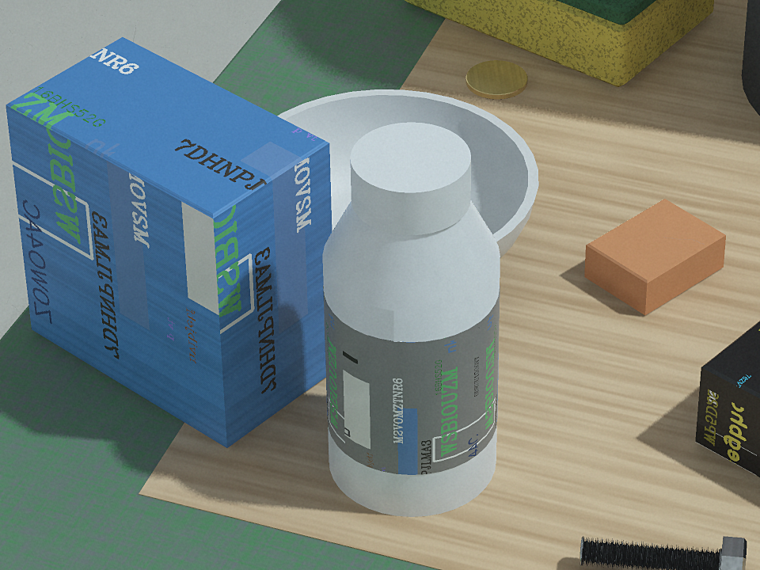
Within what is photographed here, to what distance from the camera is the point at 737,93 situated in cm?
88.5

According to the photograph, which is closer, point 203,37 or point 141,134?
point 141,134

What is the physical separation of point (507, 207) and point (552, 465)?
9.8cm

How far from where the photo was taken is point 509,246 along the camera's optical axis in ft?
2.590

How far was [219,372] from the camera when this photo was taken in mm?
737

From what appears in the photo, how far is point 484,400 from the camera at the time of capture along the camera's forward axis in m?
0.719

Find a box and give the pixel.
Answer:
[173, 237]

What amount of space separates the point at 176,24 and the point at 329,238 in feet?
6.212

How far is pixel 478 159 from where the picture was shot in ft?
2.720

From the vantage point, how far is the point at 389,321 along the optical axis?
69.1 cm

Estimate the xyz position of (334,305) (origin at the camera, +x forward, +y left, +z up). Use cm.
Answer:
(70.2, 1.2, -0.5)

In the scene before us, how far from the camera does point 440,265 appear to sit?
68.7 cm

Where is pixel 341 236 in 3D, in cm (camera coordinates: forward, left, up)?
(69.7, 1.0, 1.2)

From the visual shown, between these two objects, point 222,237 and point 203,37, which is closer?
point 222,237

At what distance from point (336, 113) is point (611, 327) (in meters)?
0.110

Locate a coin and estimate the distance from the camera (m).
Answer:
(496, 79), 0.889 m

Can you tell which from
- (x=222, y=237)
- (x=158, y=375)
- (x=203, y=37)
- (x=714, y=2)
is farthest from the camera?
(x=203, y=37)

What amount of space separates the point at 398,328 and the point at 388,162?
42mm

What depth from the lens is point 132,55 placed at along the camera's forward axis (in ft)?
2.500
